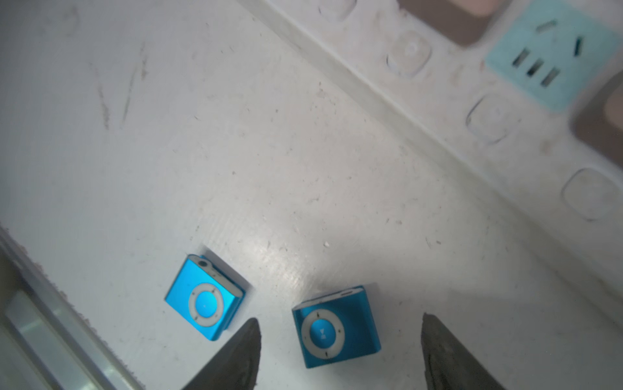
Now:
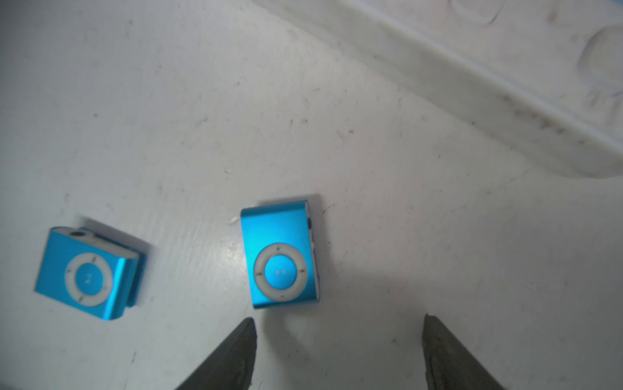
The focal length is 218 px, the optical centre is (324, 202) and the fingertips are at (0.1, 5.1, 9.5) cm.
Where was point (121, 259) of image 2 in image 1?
[231, 296]
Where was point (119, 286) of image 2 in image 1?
[224, 316]
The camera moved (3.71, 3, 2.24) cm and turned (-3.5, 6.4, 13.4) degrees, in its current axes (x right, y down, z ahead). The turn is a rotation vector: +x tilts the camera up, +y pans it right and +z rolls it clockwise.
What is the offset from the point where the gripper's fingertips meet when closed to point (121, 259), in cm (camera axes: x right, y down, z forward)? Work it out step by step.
Same point in image 1: (231, 296)
Lens distortion: small
With the camera's turn undone = (231, 296) rotated by (3.5, -6.4, -13.4) degrees = (228, 307)
Disparity in x = 228 - 121 = 107 px
Pixels from centre = 228 - 324 = -96 px
Depth = (focal length * move right - pixels from centre * move ahead) / disparity = (218 * 3.71 - (-96) * 2.24) / 107 = (808.78 - (-215.04)) / 107 = 1023.82 / 107 = 9.6 cm
Right of the camera ~ -9.0 cm
Down from the camera ~ 2.3 cm
From the fingertips = (right, down, depth) - fingertips = (-9.0, 2.3, 9.6) - (0.1, 5.1, 9.5) = (-9.1, -2.8, 0.1) cm
Between the fingers? no
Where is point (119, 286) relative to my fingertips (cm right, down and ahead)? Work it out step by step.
Same point in image 1: (224, 316)
Lens distortion: small
With the camera's turn undone = (224, 316) rotated by (3.5, -6.4, -13.4) degrees = (226, 328)
Disparity in x = 226 - 119 = 107 px
Pixels from centre = 226 - 324 = -98 px
Depth = (focal length * move right - pixels from centre * move ahead) / disparity = (218 * 3.71 - (-98) * 2.24) / 107 = (808.78 - (-219.52)) / 107 = 1028.3 / 107 = 9.6 cm
Right of the camera ~ -9.1 cm
Down from the camera ~ 3.5 cm
From the fingertips = (right, down, depth) - fingertips = (-9.1, 3.5, 9.6) - (0.1, 5.1, 9.5) = (-9.2, -1.6, 0.1) cm
Between the fingers? no
